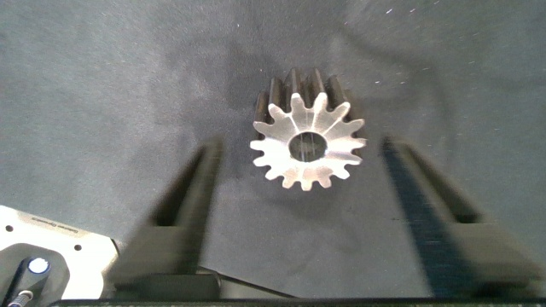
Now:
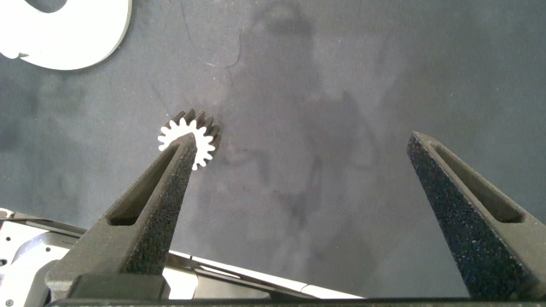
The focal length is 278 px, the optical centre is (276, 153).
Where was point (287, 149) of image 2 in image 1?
[449, 166]
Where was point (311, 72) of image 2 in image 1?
out of view
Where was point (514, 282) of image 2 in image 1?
on the gripper
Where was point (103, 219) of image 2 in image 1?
on the gripper
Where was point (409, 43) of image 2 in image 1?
out of view
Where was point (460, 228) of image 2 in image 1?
on the gripper
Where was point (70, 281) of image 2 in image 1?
on the gripper
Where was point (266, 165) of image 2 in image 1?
hidden
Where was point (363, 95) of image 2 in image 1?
out of view
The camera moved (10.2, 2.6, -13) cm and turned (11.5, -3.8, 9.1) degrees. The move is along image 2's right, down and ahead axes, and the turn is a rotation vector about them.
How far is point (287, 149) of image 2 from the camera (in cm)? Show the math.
In image 1: (449, 166)
Lens distortion: small
Without the rotation = (449, 166) rotated by (-11.5, 3.8, -9.1) degrees = (484, 194)
Parallax in x = 484 − 287 = 197 px
Pixels from centre = 484 − 276 = 208 px
Depth = (focal length × move right − pixels from centre × move ahead) ÷ parallax = (278 × 10.2 − 208 × (-13)) ÷ 197 = (2835.6 − (-2704)) ÷ 197 = 5539.6 ÷ 197 = 28.1 cm
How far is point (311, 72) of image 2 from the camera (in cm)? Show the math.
In image 1: out of view, so can't triangulate
Depth ≈ 24.8 cm
